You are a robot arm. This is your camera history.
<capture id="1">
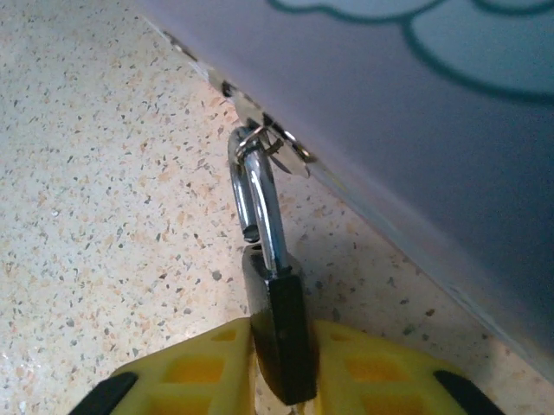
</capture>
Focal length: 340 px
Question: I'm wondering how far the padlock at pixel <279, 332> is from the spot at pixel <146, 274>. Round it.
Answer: Roughly 7 centimetres.

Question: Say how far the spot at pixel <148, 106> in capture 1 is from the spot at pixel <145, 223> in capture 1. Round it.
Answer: Roughly 5 centimetres.

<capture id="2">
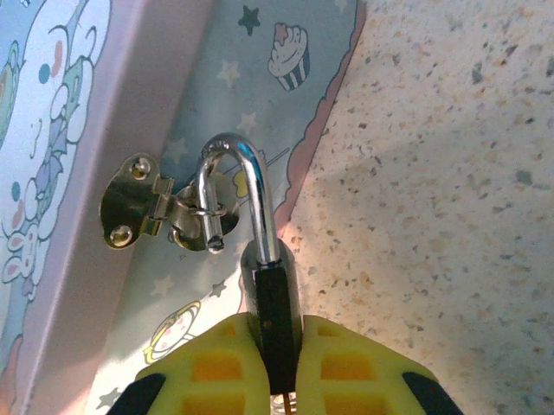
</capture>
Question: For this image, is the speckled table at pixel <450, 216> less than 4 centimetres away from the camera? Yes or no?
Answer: No.

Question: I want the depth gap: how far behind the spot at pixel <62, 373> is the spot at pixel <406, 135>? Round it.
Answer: Roughly 2 centimetres.

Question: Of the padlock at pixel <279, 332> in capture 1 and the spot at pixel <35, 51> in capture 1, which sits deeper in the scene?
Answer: The spot at pixel <35, 51> in capture 1.

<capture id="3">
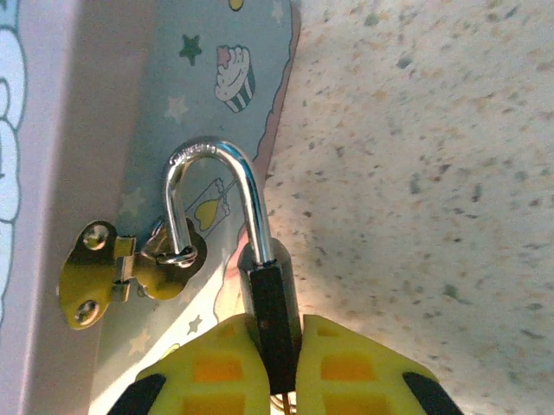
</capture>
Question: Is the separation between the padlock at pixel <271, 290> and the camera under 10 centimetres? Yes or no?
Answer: Yes.

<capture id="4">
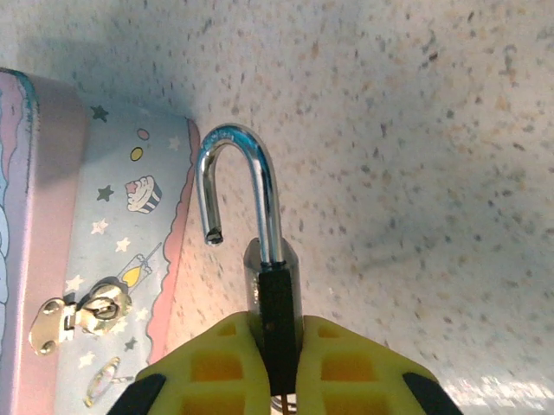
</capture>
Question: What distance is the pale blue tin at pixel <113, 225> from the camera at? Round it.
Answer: Roughly 13 centimetres.

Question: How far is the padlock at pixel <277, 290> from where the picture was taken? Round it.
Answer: Roughly 8 centimetres.

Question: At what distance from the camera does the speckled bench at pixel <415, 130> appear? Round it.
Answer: Roughly 12 centimetres.

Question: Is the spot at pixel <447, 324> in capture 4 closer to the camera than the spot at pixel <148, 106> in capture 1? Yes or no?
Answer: Yes.

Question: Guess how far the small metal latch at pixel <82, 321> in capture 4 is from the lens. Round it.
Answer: Roughly 13 centimetres.

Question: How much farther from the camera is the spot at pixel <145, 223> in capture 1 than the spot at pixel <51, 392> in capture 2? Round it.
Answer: 5 centimetres.

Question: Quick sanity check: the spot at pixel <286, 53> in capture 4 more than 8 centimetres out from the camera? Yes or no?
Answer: Yes.

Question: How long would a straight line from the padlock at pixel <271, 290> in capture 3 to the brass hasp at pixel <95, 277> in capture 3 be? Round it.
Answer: Roughly 4 centimetres.

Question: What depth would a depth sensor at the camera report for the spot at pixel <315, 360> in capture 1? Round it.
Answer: Roughly 7 centimetres.

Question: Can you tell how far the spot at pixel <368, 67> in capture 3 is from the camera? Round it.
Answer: Roughly 10 centimetres.

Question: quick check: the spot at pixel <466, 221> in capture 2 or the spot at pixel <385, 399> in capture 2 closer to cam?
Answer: The spot at pixel <385, 399> in capture 2.

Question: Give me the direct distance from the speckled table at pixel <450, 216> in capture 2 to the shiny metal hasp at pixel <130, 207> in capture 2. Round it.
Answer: Roughly 8 centimetres.

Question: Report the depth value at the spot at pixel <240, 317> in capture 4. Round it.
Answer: Roughly 9 centimetres.

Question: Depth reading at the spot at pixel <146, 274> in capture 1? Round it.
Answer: Roughly 13 centimetres.

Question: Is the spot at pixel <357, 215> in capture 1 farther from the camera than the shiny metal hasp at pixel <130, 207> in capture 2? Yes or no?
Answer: Yes.

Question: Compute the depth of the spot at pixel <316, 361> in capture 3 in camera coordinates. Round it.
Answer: Roughly 7 centimetres.

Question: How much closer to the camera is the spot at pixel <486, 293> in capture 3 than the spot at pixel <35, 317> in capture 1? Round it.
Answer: 5 centimetres.

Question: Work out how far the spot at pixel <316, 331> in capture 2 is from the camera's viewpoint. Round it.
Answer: Roughly 8 centimetres.

